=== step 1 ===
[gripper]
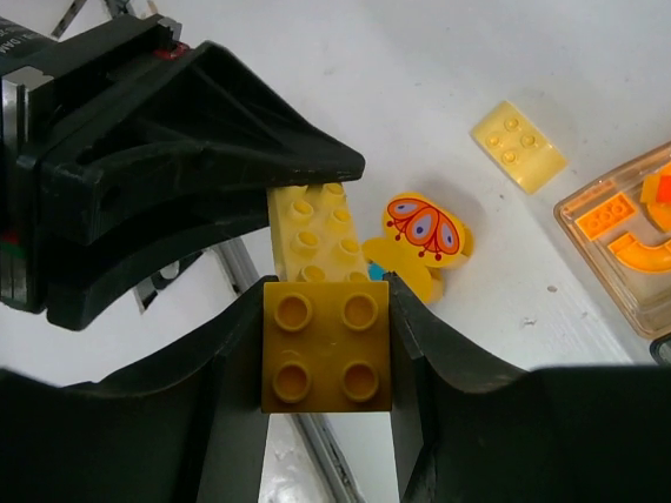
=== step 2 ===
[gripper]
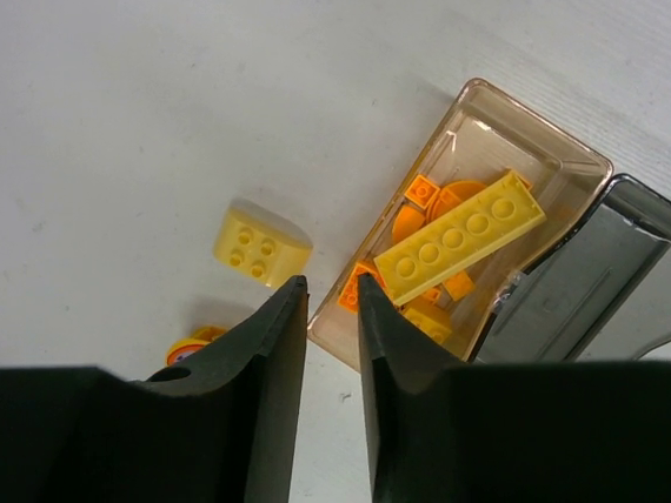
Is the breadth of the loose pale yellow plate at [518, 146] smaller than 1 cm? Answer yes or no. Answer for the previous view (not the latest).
No.
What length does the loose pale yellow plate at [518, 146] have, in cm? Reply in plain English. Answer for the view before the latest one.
Looks like 6.2 cm.
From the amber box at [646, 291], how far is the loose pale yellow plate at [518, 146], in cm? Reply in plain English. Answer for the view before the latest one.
Roughly 11.8 cm in a straight line.
